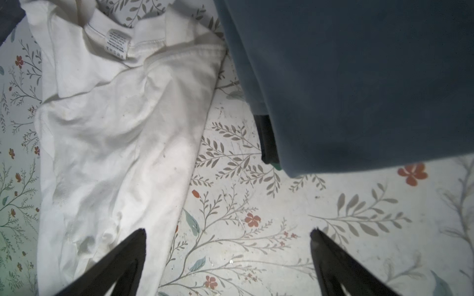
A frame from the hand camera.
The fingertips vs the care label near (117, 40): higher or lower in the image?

lower

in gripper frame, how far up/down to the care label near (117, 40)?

101 mm up

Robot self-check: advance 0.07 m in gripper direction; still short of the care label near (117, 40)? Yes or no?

yes

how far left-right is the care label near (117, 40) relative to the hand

117 mm to the left

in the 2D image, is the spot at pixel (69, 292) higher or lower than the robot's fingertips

lower

